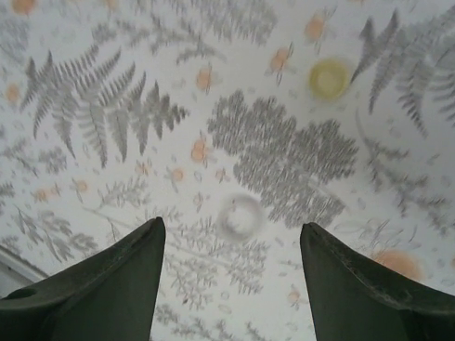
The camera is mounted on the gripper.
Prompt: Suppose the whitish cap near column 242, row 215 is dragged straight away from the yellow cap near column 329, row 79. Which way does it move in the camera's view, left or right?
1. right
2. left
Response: 2

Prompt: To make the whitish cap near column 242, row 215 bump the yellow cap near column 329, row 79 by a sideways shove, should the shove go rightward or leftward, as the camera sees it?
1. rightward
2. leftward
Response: 1

